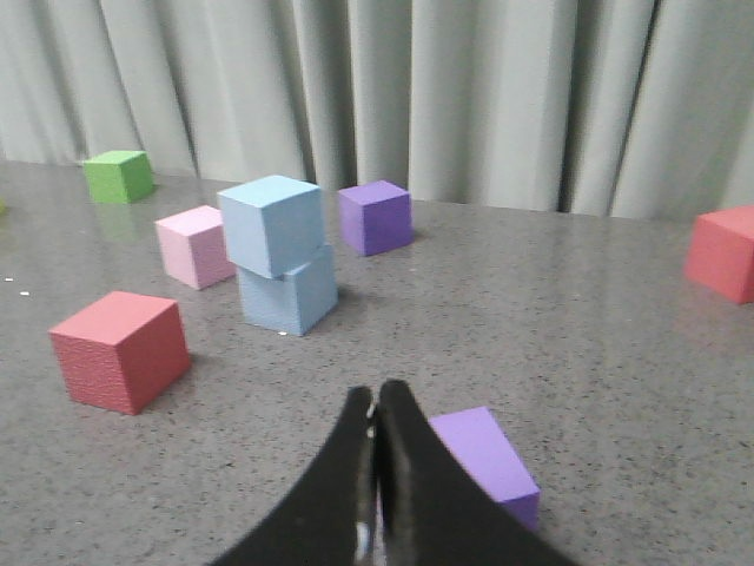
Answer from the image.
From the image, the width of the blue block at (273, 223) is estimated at 79 millimetres.
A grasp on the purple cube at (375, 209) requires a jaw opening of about 79 millimetres.
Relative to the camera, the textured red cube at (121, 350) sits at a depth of 391 millimetres.
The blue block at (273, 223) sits 442 millimetres from the camera.
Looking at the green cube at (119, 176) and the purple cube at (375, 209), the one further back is the green cube.
